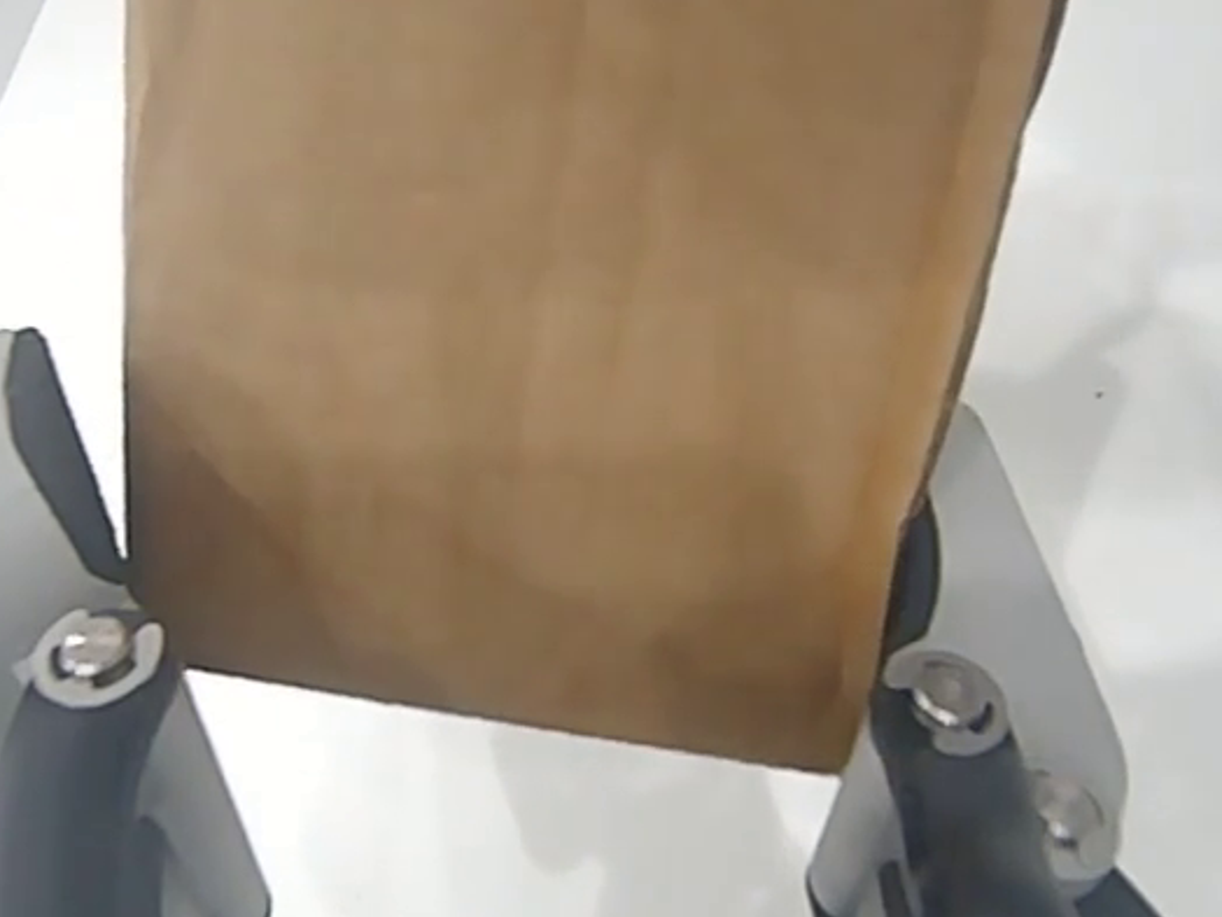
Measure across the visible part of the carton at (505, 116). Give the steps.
True size ≈ 7.8 cm
Edges: (129, 54), (1005, 200)
Size in pixels = √((1005 − 129)² + (200 − 54)²) = 888 px
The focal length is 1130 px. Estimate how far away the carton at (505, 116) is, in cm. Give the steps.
Distance = focal length × true size / size in pixels = 1130 × 7.8 / 888 = 9.9 cm
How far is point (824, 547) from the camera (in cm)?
10.8
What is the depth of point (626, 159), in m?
0.098
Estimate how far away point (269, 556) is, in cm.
11.4
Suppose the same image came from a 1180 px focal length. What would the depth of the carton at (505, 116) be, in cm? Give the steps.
Distance = focal length × true size / size in pixels = 1180 × 7.8 / 888 = 10.4 cm
